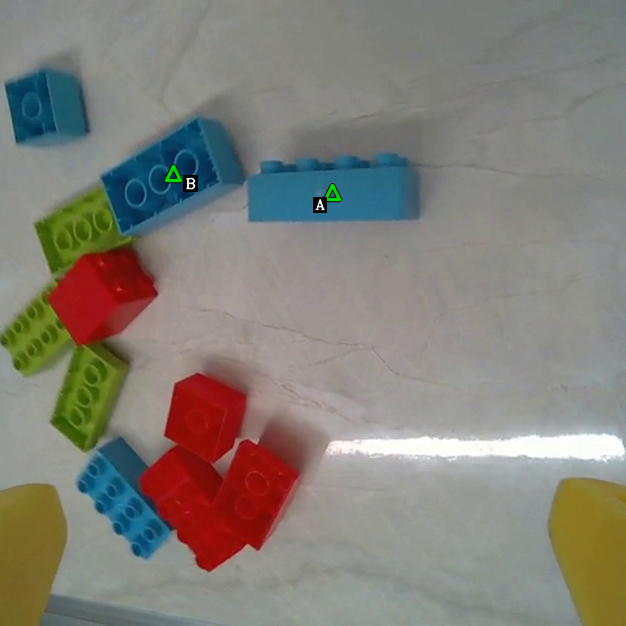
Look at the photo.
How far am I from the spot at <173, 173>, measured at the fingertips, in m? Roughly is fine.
about 0.18 m

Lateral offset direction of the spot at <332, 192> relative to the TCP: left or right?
right

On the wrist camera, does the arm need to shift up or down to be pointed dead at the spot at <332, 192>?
up

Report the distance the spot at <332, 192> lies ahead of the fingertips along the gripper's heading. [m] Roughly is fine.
about 0.13 m

